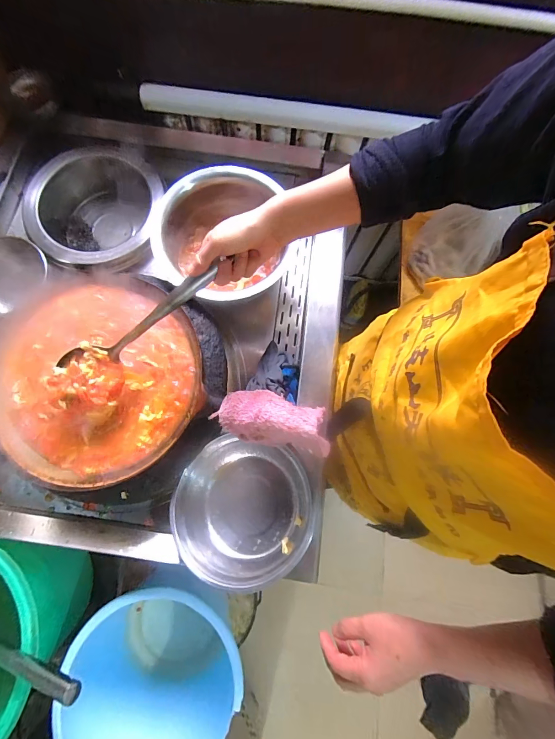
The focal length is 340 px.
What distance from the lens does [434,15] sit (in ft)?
1.829

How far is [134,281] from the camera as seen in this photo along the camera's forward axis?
571 millimetres

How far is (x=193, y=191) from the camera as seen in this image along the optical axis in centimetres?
62.6

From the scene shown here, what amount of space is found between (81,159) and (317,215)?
627mm

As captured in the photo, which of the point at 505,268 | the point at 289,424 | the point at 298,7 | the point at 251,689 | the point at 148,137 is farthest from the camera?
the point at 251,689

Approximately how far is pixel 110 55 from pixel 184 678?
139.0cm

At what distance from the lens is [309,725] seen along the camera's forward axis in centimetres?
127.2

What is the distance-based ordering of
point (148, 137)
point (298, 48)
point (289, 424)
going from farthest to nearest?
point (148, 137) > point (298, 48) > point (289, 424)

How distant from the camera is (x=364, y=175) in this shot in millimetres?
368

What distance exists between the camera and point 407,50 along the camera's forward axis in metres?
0.627

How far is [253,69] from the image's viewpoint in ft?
2.271

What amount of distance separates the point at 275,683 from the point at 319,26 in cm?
189.5

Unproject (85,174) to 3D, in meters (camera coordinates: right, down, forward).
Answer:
(-0.432, -0.440, 0.712)

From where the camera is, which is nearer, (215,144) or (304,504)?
(304,504)

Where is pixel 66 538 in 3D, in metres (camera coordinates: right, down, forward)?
(-0.356, 0.279, 0.575)

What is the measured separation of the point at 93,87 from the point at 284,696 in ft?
6.319

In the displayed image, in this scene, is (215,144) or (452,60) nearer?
(452,60)

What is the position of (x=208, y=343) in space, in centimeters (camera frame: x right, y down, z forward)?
(-12.3, -5.0, 58.7)

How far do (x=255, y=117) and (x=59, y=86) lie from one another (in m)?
0.432

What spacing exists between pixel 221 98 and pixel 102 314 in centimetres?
53.2

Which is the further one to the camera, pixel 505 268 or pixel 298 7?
pixel 298 7

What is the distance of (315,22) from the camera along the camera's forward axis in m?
0.576

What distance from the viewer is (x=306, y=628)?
55.31 inches
